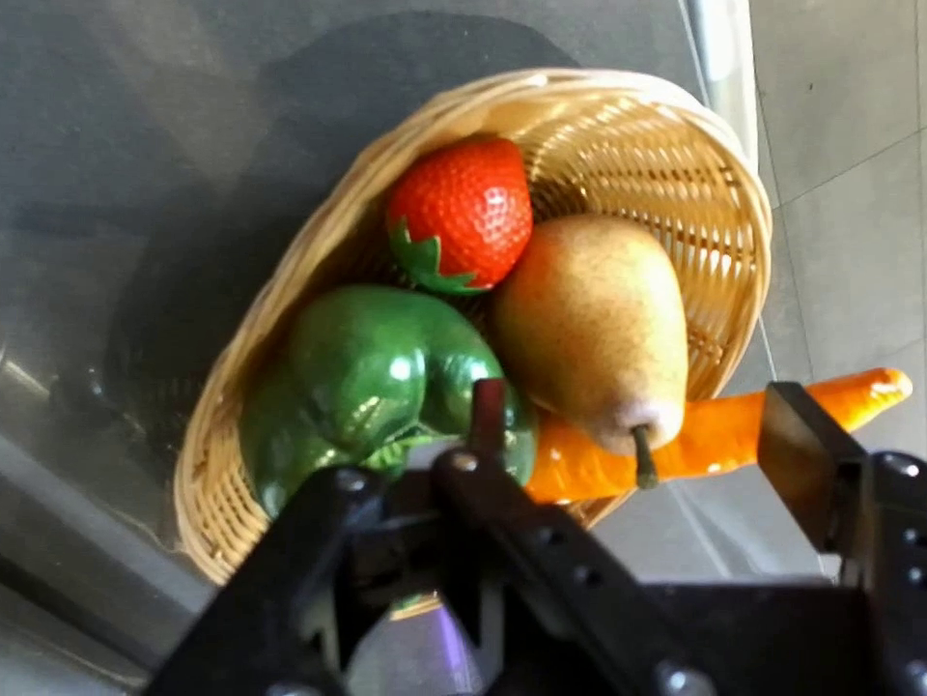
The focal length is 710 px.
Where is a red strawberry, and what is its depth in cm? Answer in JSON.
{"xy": [463, 213], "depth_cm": 18.8}
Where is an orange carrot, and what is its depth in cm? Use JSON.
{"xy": [714, 436], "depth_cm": 21.2}
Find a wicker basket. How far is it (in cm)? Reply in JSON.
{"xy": [743, 184], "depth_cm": 20.1}
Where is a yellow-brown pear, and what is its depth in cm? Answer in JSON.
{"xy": [603, 319], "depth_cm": 19.8}
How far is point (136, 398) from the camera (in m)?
0.262
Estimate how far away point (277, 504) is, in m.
0.187
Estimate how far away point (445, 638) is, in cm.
41.5
